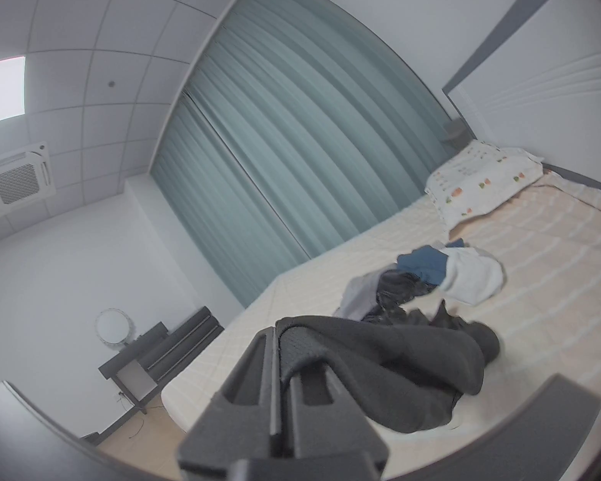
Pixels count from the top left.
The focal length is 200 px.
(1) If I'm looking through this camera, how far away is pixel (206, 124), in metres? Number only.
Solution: 1.88
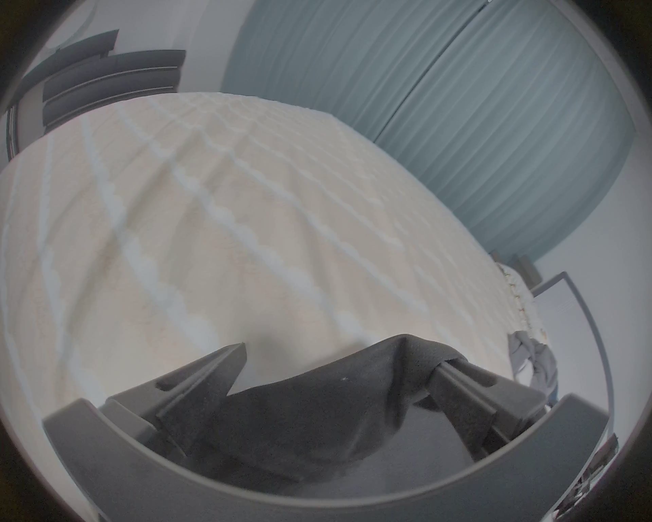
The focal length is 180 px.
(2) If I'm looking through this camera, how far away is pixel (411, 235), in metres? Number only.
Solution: 0.30
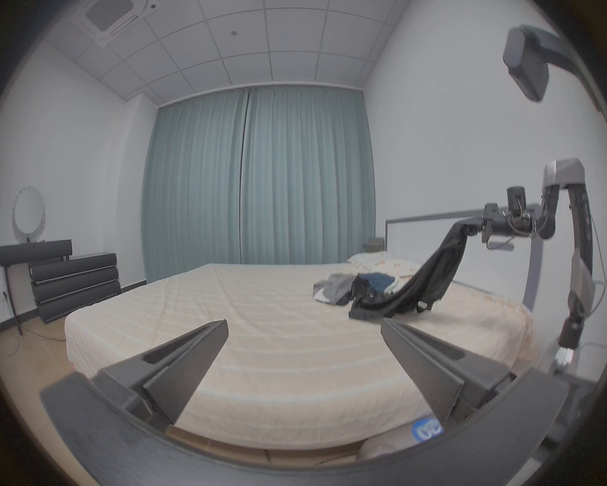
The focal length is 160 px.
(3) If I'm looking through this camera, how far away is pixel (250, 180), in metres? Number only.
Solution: 1.87
